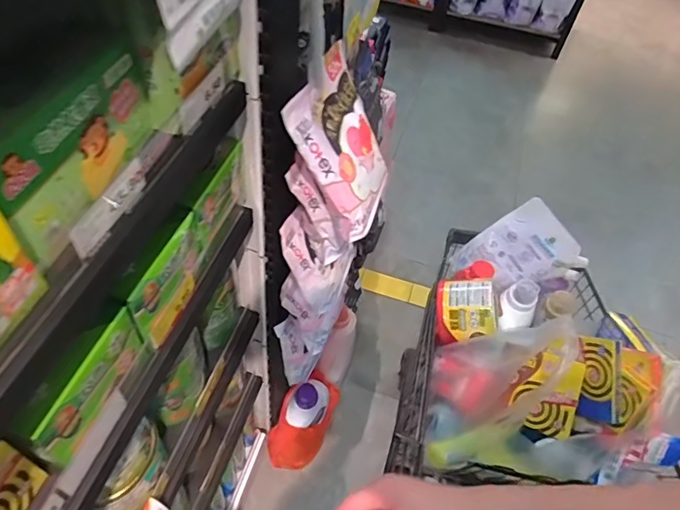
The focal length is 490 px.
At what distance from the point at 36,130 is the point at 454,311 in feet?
2.60

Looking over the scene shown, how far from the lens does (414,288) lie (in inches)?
78.35

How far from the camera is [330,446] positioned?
5.048ft

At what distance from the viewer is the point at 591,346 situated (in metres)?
0.84

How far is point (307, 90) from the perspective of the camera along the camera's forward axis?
2.029 feet

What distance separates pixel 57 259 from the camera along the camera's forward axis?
1.188ft

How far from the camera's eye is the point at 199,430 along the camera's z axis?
30.64 inches

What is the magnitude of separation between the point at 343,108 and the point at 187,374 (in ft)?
1.41

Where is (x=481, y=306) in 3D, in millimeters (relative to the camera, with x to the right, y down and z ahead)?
(271, 99, 955)

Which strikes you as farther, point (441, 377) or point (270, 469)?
point (270, 469)

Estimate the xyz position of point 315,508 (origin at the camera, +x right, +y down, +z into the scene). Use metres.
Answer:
(-0.071, 0.719, 1.399)

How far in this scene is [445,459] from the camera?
2.614ft

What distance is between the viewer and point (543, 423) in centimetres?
84.2

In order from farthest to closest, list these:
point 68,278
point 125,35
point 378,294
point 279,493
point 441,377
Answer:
point 378,294
point 279,493
point 441,377
point 125,35
point 68,278

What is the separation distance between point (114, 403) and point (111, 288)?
0.12 meters

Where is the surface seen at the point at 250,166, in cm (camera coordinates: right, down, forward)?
(-12.4, -12.2, 67.6)

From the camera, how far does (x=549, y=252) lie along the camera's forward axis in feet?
3.69

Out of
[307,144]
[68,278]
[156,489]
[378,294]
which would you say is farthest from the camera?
[378,294]

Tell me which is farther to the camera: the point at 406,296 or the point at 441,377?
the point at 406,296

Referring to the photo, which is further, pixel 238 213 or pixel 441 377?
pixel 441 377

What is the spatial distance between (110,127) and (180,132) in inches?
3.16

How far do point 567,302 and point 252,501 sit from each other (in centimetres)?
98.0

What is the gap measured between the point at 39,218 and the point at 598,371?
83.8cm
